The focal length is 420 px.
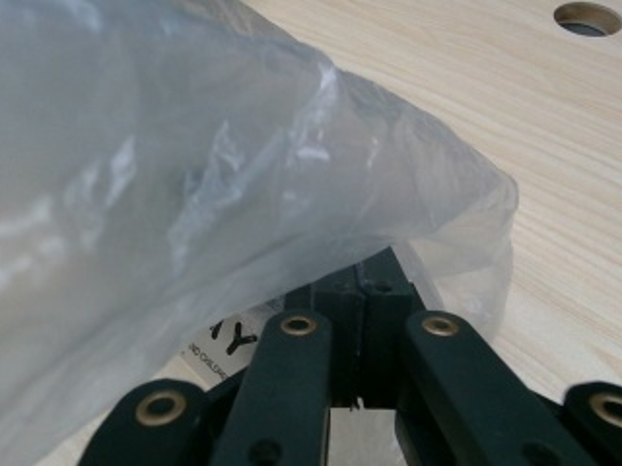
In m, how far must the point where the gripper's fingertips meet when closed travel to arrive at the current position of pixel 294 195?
0.053

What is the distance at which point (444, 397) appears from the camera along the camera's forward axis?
2.24 inches

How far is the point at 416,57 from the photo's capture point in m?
0.317

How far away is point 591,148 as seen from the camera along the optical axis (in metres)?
0.255

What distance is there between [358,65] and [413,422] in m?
0.289

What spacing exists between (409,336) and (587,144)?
9.91 inches

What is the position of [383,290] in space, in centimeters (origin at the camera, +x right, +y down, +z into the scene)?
(1.4, 1.1, 8.1)

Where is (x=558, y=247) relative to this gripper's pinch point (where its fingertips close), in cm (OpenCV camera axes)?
(12.1, 0.1, 10.7)

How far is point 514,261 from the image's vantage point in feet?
0.710

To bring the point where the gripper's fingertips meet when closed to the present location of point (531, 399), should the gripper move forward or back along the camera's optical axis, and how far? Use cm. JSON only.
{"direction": "back", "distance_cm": 5.8}

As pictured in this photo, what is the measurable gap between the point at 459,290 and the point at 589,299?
0.208ft

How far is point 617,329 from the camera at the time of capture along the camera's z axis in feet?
0.638

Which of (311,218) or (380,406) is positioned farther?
(311,218)

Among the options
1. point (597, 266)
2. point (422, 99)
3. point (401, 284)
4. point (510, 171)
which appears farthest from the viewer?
point (422, 99)

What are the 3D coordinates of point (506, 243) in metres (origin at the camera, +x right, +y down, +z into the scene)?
(0.099, 0.005, 0.213)

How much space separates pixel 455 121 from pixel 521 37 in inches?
4.42

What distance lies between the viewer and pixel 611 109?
273mm

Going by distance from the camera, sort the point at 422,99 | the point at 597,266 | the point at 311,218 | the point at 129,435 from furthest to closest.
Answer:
the point at 422,99 > the point at 597,266 > the point at 311,218 > the point at 129,435

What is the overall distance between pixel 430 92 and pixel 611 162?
0.389 ft

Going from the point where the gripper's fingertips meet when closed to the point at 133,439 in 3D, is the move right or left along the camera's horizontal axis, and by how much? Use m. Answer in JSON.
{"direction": "left", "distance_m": 0.030}

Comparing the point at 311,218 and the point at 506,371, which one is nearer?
the point at 506,371

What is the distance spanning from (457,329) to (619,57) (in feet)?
1.098

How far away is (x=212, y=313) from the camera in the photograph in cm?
15.1

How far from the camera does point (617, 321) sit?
0.644 feet

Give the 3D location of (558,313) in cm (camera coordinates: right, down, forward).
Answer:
(11.8, 3.8, 20.0)

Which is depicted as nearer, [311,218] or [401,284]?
[401,284]

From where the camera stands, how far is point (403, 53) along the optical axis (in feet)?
1.049
